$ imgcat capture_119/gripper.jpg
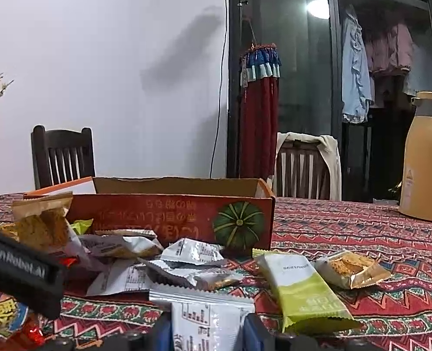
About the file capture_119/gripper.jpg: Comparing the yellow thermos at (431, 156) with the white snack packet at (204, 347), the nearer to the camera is the white snack packet.
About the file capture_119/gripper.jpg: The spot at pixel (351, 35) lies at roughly 2.518m from the camera.
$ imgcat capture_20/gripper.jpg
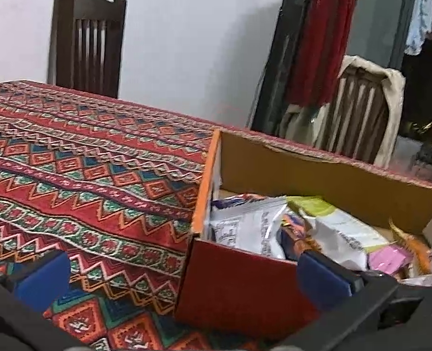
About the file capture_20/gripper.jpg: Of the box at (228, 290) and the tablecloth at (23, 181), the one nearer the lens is the box.
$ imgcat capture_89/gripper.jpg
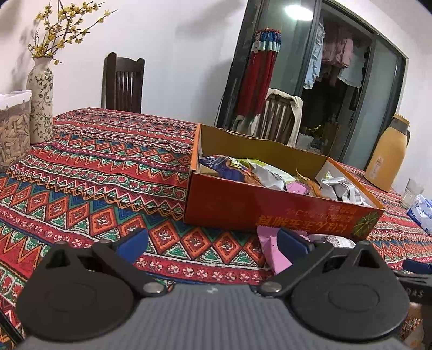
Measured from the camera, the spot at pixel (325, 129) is 3.556m away.
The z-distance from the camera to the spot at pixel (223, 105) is 1.813m.
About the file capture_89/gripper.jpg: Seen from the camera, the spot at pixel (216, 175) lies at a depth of 0.296m.
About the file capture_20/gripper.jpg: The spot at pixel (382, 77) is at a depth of 1.557m.
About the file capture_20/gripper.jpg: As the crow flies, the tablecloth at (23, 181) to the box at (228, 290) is 0.245m.
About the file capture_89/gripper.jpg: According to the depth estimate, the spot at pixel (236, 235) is 0.241m from the camera.
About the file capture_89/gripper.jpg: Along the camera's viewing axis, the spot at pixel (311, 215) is 0.236m out.
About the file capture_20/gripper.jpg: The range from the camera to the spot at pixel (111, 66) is 1.120m.
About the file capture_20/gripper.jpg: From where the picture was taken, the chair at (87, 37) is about 0.922m away.
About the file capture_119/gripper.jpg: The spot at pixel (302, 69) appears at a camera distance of 2.240m.
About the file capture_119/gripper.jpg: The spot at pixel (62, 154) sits 1.221m from the camera.
